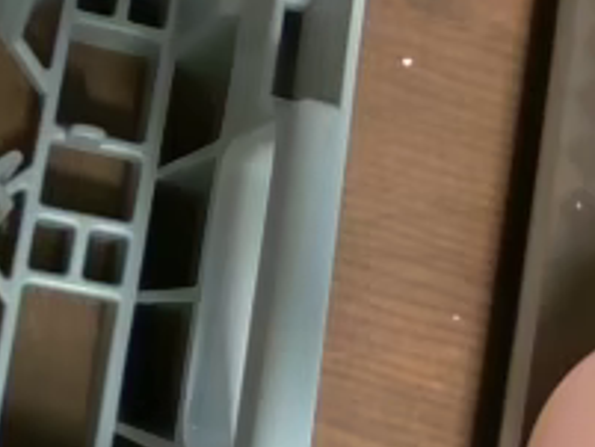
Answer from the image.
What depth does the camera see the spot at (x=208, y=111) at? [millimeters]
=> 237 millimeters
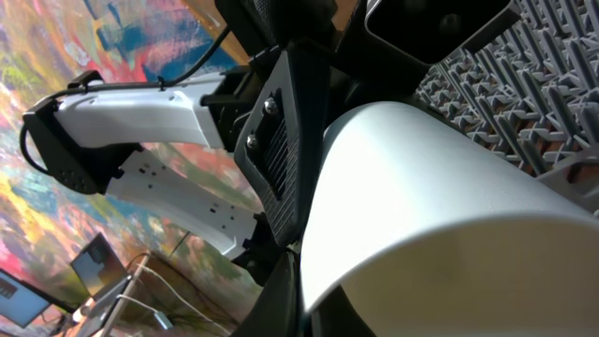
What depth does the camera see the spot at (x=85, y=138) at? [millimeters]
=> 318 millimeters
